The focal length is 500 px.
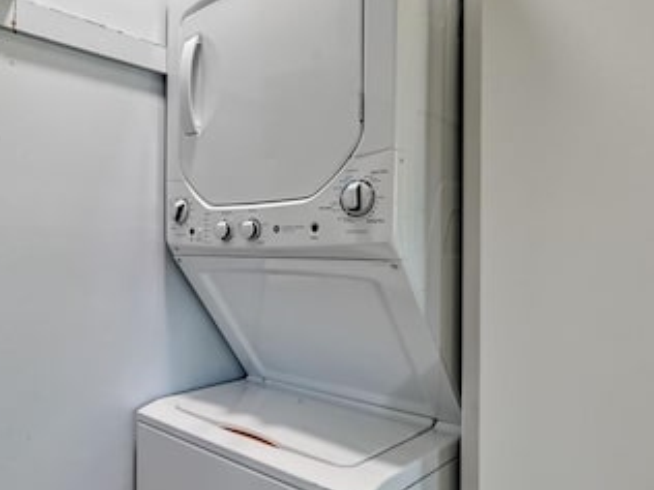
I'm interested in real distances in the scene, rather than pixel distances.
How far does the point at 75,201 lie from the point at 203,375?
755 millimetres

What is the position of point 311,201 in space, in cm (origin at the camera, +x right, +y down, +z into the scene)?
(-5, -10, 117)

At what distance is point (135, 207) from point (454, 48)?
929 mm

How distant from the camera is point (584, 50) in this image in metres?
1.09

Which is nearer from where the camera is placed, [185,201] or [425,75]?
[425,75]

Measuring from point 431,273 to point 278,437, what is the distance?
0.55m

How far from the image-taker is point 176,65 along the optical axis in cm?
143

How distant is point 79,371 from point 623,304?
1.24 m

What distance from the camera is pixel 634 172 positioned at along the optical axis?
1057 millimetres

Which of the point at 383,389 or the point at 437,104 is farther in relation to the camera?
the point at 383,389

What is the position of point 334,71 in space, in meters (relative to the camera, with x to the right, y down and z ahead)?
(0.00, -0.39, 1.15)

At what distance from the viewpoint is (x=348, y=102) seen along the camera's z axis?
1.13 m

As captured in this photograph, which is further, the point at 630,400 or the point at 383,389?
the point at 383,389

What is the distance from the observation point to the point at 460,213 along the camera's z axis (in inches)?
51.0

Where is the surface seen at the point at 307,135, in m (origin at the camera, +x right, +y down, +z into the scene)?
(-0.06, -0.26, 1.19)

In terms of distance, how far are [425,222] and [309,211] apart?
0.81ft

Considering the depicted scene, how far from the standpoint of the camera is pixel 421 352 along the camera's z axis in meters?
1.29

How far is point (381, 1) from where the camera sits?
109 cm

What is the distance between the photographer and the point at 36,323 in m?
1.15

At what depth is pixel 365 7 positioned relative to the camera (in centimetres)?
111

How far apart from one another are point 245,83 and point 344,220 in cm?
48
